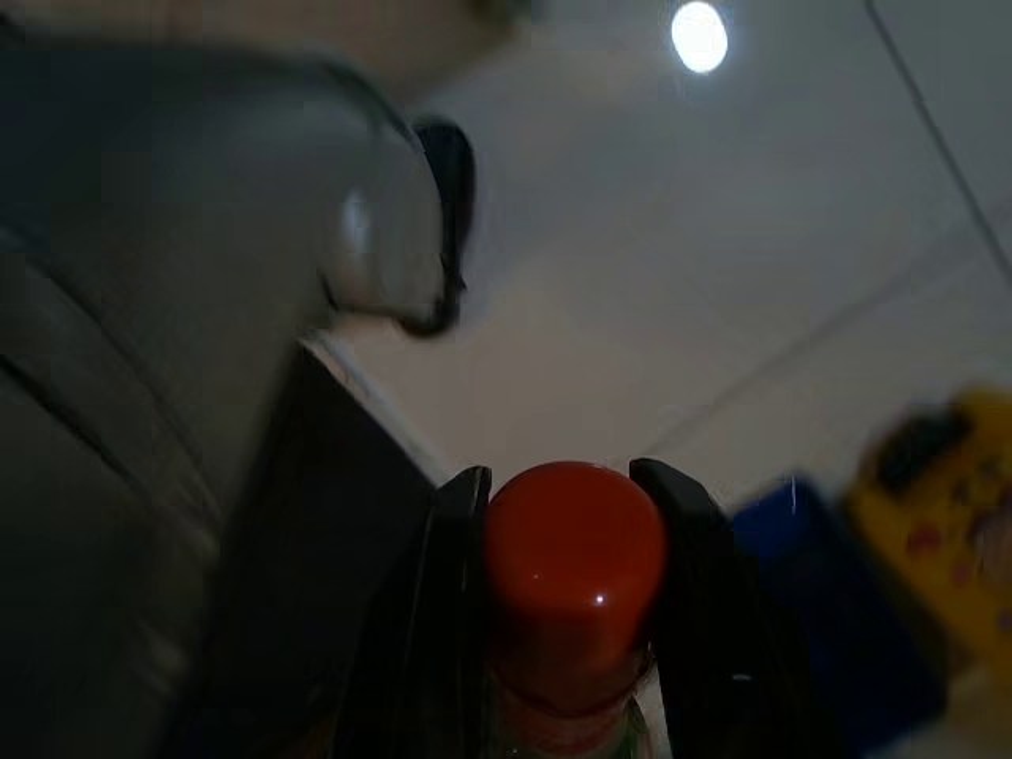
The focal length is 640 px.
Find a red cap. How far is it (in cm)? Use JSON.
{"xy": [574, 533], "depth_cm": 8.1}
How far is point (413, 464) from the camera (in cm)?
67.5
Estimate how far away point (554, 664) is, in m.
0.083
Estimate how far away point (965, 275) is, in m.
0.619
